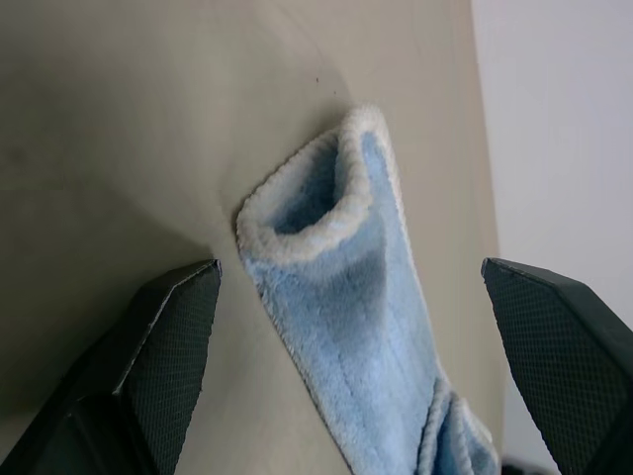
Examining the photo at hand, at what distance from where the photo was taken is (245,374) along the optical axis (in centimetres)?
10.8

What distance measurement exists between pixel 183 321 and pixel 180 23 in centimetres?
6.8

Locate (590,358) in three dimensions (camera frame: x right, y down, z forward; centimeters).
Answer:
(4.4, 1.9, 6.2)

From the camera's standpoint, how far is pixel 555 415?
7.0 cm

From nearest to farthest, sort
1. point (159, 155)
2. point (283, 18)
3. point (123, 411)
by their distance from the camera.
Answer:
1. point (123, 411)
2. point (159, 155)
3. point (283, 18)

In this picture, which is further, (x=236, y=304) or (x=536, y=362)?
(x=236, y=304)

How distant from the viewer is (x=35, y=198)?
0.069 metres

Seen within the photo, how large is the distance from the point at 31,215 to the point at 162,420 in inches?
1.68

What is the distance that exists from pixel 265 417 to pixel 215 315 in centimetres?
3.8

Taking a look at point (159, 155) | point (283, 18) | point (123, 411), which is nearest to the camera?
point (123, 411)

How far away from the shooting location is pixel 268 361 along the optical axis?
4.58 inches

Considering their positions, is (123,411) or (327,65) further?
(327,65)

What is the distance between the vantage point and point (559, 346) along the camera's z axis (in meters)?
0.069

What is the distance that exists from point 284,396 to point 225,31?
108 millimetres

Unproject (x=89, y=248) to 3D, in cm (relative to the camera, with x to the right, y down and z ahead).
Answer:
(-4.4, 0.2, 7.6)

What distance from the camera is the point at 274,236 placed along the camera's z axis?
0.106 meters

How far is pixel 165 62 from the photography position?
8.8 cm

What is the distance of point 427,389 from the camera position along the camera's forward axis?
0.749ft

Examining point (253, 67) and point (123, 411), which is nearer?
point (123, 411)

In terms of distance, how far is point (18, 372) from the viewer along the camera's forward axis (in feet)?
0.221

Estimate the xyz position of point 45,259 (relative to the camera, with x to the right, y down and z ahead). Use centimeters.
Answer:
(-4.9, 0.4, 7.0)

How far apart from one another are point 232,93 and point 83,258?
5.8 cm
